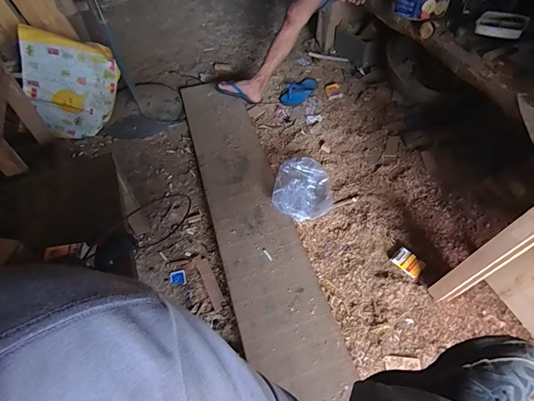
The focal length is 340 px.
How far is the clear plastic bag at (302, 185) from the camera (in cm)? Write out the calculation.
Endpoints: (302, 156), (302, 222)
Physical size ≈ 25.0 cm
Size in the image = 222 − 156 = 66 px
Distance from the camera = focal length × physical size / size in the image = 340 × 25.0 / 66 = 128.8 cm
